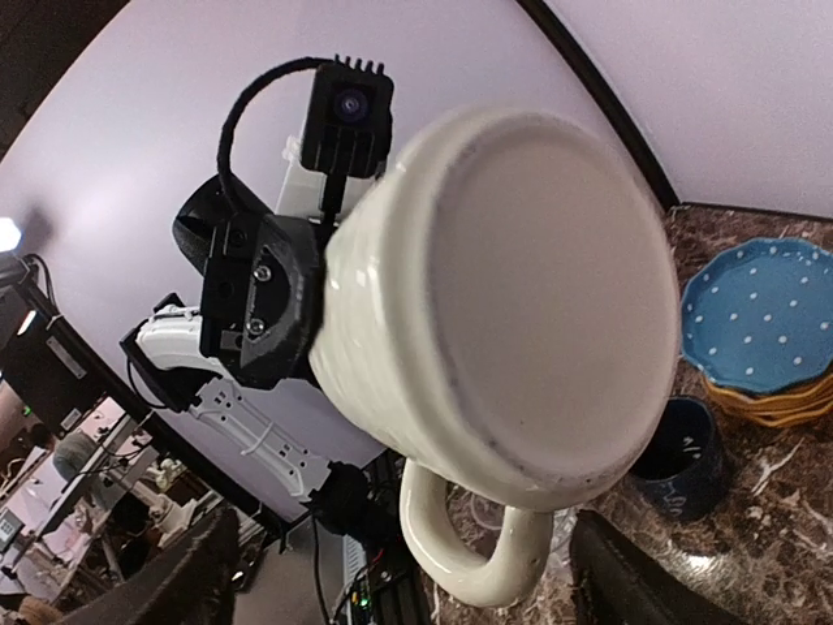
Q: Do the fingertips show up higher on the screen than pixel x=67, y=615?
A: Yes.
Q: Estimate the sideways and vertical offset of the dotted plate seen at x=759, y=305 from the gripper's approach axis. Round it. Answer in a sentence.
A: Move 35 centimetres right and 6 centimetres down.
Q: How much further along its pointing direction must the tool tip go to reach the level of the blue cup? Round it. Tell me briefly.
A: Looks like 14 centimetres.
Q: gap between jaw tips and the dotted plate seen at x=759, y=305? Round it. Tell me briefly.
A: Around 44 centimetres, I'd say.
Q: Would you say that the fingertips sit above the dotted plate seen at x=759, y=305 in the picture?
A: No.
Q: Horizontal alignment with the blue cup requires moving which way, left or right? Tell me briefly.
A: Hmm, right.
